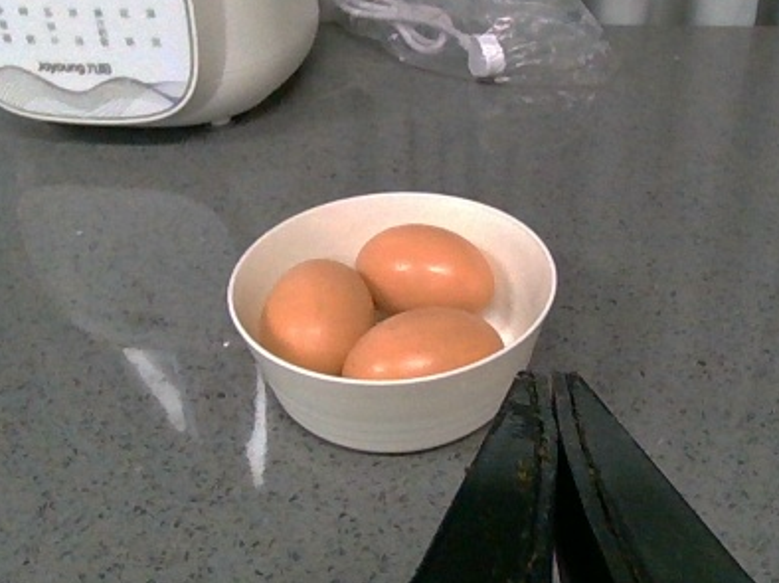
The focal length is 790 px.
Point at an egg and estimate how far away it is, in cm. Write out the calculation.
Pixel: (416, 265)
Edges: (356, 267), (491, 267)
Apparent span = 491 − 356 = 135 px
Actual span ≈ 5.4 cm
Depth = focal length × actual span / apparent span = 790 × 5.4 / 135 = 31.6 cm
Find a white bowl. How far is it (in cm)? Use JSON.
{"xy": [433, 410], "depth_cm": 25.4}
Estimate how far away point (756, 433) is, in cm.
28.4
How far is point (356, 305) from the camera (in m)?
0.286
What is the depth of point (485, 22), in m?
0.590
